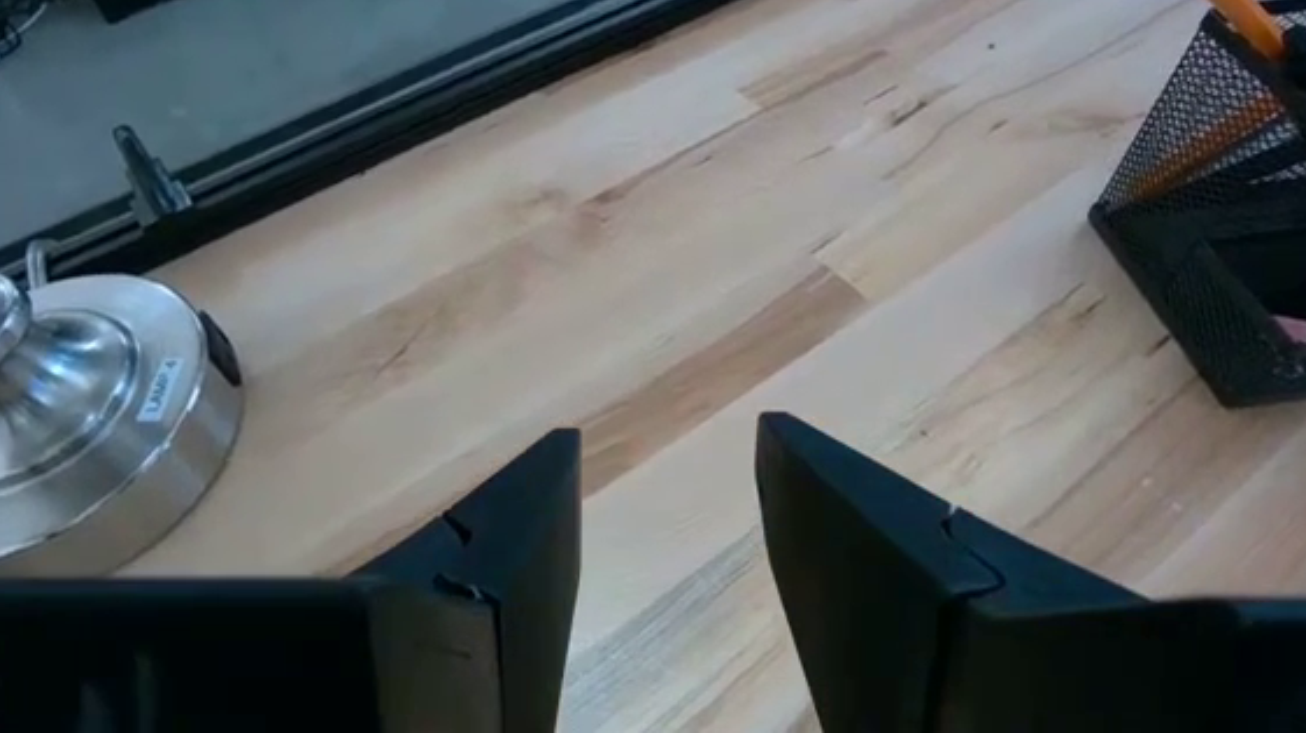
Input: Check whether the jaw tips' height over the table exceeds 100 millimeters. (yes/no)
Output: yes
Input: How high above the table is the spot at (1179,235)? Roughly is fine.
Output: 19 millimeters
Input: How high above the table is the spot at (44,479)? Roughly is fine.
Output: 36 millimeters
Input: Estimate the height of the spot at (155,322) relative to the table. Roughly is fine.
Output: 35 millimeters
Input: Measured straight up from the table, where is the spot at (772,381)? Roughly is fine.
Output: 0 millimeters
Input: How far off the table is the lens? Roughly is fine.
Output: 252 millimeters
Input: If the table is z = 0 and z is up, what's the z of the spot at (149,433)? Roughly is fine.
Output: 33 millimeters
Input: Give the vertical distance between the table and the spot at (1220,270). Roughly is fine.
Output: 26 millimeters
